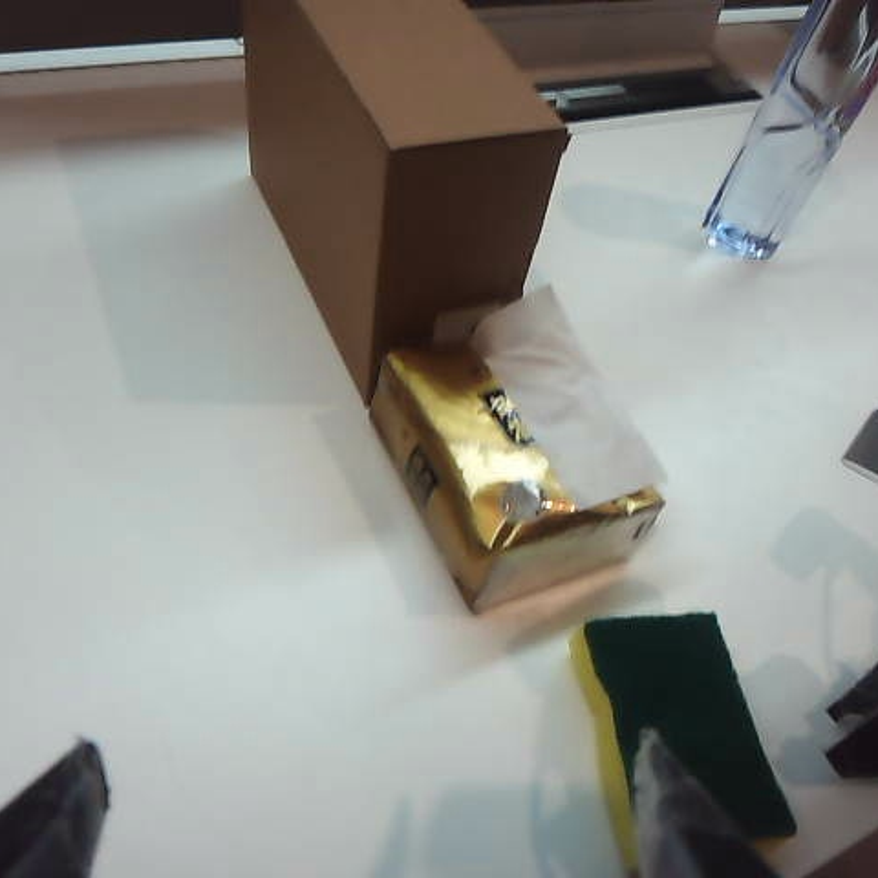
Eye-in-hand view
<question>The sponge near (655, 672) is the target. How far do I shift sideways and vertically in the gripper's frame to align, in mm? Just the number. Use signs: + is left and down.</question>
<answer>(-102, 198)</answer>
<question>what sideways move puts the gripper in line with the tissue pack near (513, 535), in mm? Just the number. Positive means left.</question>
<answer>-36</answer>
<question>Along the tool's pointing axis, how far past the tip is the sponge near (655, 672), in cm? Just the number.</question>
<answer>21.8</answer>
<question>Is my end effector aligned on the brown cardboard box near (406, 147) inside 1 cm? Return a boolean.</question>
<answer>false</answer>
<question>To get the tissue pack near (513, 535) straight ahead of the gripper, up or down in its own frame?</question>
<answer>down</answer>
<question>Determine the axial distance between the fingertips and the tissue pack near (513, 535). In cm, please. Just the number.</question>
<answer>24.6</answer>
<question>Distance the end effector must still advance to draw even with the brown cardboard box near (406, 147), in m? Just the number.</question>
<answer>0.307</answer>
